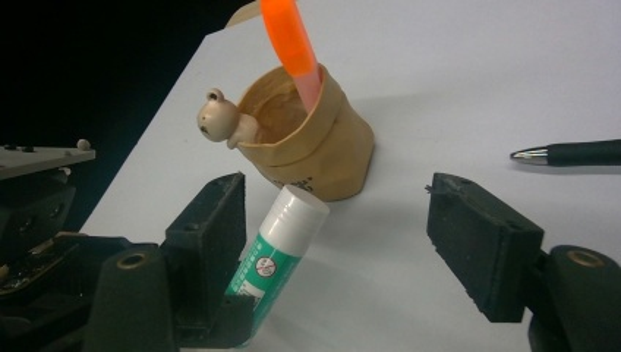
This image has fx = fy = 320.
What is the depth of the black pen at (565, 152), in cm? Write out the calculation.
Actual size ≈ 1.1 cm
Edges: (565, 142), (565, 166)
Size in pixels = 166 − 142 = 24 px
Distance from the camera = focal length × actual size ÷ size in pixels = 320 × 1.1 ÷ 24 = 14.7 cm
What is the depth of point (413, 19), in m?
0.280
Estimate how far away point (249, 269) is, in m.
0.149
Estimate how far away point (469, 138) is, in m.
0.194
